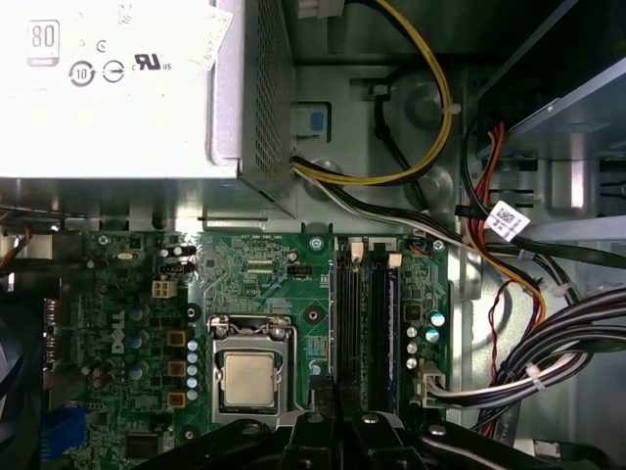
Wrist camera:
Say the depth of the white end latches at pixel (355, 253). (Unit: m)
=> The white end latches at pixel (355, 253) sits about 0.222 metres away.
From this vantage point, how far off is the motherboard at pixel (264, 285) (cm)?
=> 23.5 centimetres, roughly.
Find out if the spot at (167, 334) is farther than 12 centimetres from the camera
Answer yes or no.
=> yes
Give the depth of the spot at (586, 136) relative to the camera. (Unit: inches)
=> Somewhere near 7.2 inches.
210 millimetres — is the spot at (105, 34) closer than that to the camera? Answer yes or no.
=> yes
